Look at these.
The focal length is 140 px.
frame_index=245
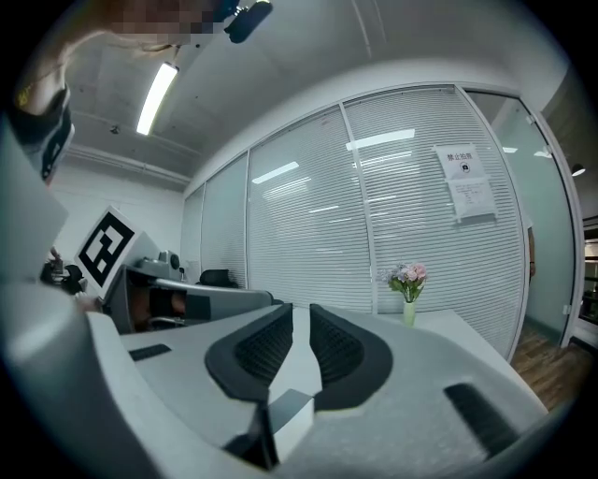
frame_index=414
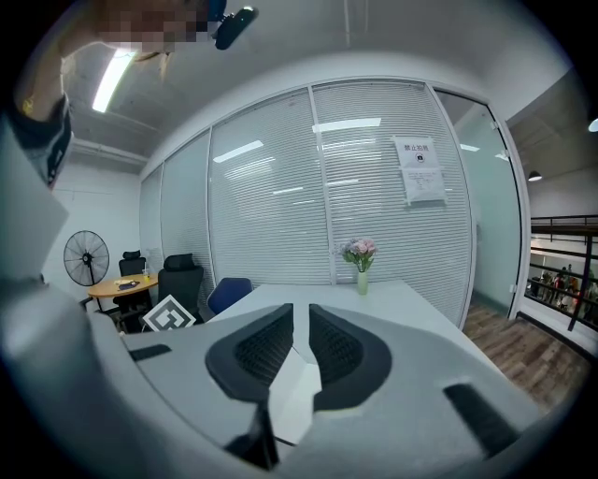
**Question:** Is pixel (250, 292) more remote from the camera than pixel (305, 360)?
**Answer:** yes

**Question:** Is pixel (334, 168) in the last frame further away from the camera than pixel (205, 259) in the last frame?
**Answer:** no

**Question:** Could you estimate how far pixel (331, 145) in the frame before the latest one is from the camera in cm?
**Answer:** 96 centimetres

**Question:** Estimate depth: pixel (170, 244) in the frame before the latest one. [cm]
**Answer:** 218 centimetres

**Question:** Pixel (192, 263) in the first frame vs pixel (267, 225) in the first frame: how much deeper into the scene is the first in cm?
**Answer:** 74 centimetres

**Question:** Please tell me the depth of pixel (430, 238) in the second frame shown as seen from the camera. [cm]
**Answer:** 74 centimetres

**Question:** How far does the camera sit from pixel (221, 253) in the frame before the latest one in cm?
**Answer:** 151 centimetres

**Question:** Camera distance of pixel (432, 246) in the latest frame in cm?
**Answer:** 73 centimetres

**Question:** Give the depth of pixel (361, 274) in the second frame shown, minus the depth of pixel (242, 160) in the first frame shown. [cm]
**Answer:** -78 centimetres

